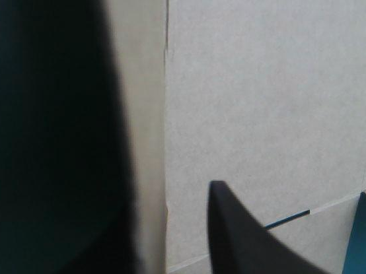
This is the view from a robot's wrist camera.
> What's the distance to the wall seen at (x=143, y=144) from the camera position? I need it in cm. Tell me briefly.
Roughly 13.9 cm from the viewpoint.
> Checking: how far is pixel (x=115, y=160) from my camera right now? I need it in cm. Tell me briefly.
About 13.1 cm.
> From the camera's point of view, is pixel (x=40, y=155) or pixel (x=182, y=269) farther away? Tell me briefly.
I'd go with pixel (x=182, y=269).
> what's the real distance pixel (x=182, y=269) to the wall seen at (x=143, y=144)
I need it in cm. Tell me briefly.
I'd say 9.3 cm.
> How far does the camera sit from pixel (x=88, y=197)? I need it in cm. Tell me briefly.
Estimated at 12.8 cm.
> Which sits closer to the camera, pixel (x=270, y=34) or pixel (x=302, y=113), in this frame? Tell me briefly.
Should be pixel (x=270, y=34).
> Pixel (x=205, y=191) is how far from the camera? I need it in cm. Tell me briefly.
About 18.5 cm from the camera.
